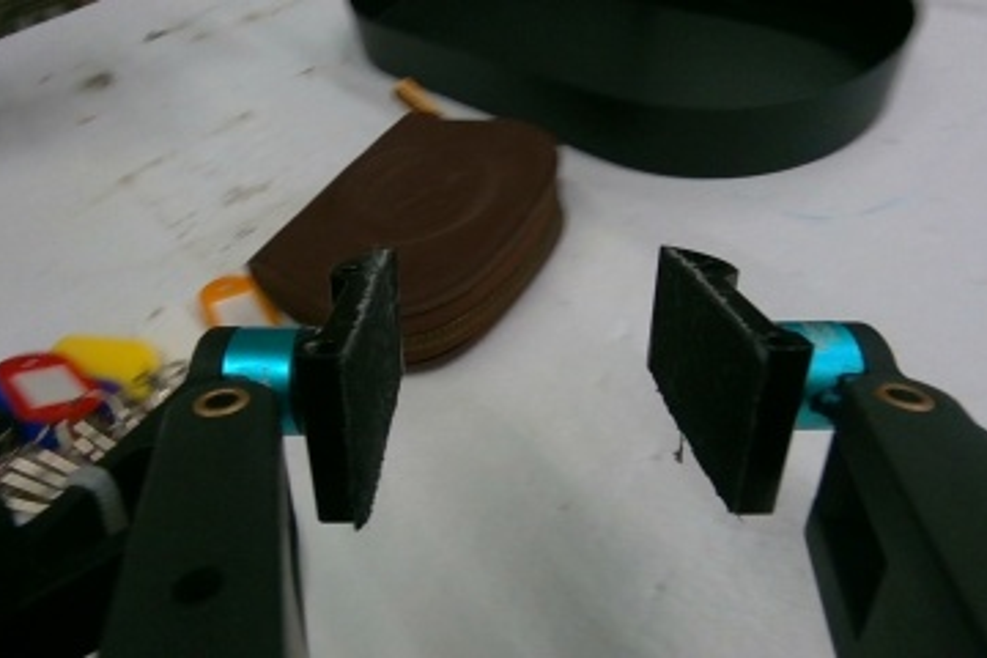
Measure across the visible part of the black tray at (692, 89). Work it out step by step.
Real span ≈ 19.2 cm
Edges: (431, 89), (886, 89)
Apparent span = 886 - 431 = 455 px
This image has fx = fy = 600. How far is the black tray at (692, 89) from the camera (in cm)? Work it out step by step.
Depth = focal length · real span / apparent span = 600 · 19.2 / 455 = 25.3 cm
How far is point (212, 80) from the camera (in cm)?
36.0
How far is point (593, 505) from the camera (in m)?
0.15
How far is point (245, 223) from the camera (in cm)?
25.7
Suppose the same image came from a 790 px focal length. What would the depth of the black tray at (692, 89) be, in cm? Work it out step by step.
Depth = focal length · real span / apparent span = 790 · 19.2 / 455 = 33.3 cm
